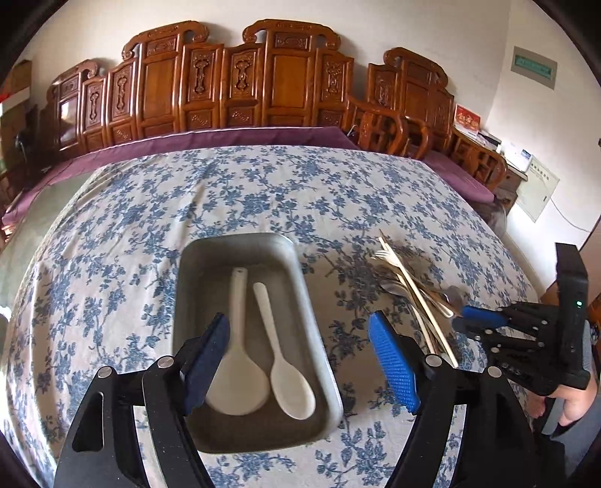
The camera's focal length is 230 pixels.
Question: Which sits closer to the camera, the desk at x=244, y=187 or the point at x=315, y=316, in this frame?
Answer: The point at x=315, y=316

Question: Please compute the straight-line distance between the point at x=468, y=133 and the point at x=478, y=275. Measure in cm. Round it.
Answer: 159 cm

